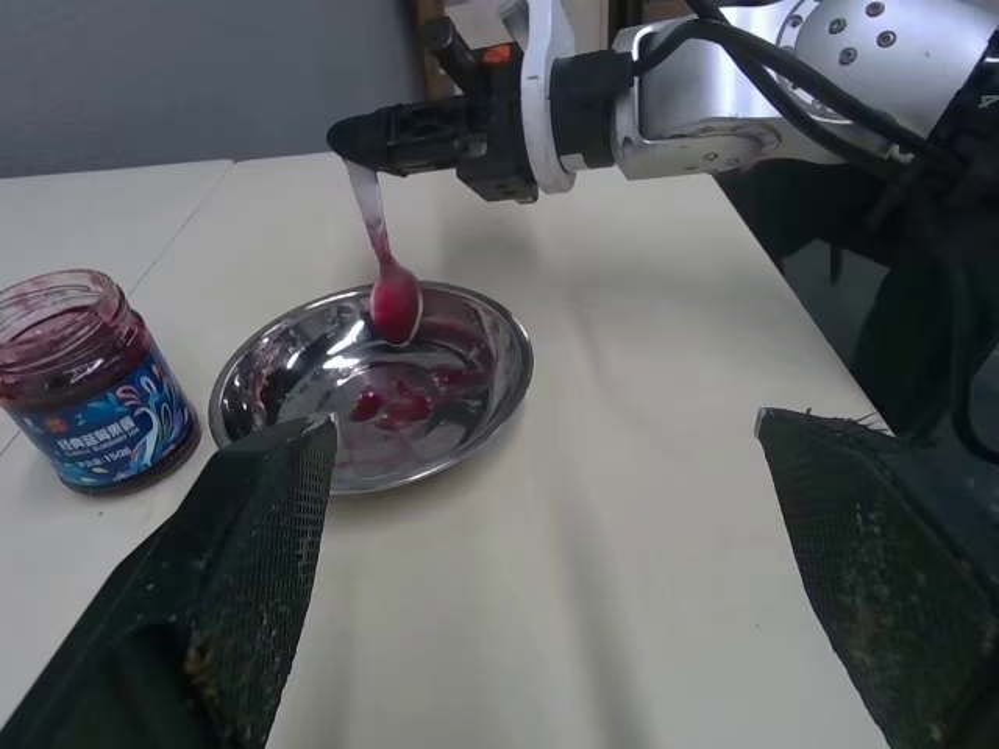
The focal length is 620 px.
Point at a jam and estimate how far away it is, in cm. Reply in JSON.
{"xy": [61, 320], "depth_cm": 22.0}
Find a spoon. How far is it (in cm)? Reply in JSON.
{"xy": [378, 234], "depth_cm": 29.5}
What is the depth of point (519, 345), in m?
0.274
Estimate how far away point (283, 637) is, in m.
0.077
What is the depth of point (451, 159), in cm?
27.1
